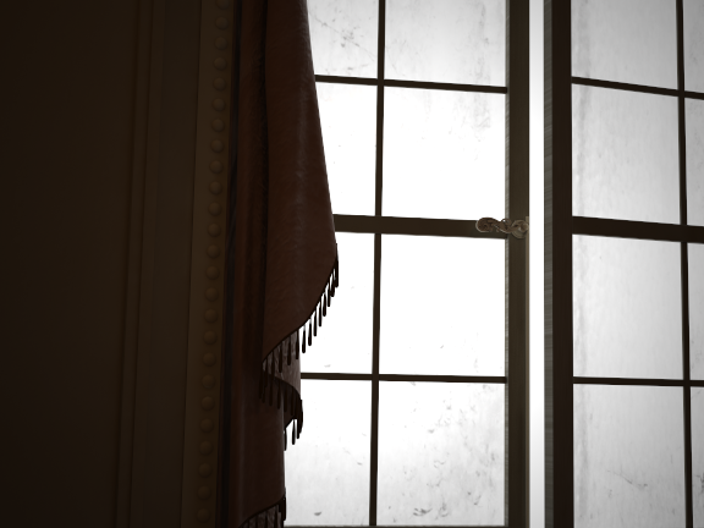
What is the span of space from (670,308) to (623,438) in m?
0.30

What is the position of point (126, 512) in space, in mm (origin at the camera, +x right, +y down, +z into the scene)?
(-382, 421, 1847)

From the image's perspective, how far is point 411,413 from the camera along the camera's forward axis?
7.38ft

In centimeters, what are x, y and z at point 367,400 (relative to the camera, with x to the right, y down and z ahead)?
(3, 28, 224)

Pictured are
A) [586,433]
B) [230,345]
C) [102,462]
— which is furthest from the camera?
[586,433]

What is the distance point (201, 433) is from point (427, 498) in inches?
21.9

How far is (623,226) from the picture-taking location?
2264 millimetres

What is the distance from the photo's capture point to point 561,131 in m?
2.23

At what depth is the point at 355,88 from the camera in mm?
2322

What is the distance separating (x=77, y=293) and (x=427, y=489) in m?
0.83

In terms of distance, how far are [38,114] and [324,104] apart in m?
0.65

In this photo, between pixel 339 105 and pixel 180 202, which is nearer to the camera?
pixel 180 202

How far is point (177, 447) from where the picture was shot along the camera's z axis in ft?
6.26

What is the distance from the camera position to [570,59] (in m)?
2.26

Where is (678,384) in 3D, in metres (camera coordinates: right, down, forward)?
(0.69, 0.25, 2.27)

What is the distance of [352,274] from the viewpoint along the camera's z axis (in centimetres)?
227

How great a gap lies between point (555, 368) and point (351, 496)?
0.49 meters

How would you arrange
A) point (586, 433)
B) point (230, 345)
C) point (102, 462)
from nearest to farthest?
point (102, 462) < point (230, 345) < point (586, 433)

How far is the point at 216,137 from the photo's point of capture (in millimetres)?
1989

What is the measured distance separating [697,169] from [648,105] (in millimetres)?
177

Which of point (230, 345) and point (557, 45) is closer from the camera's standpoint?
point (230, 345)

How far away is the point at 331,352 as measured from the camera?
7.36ft
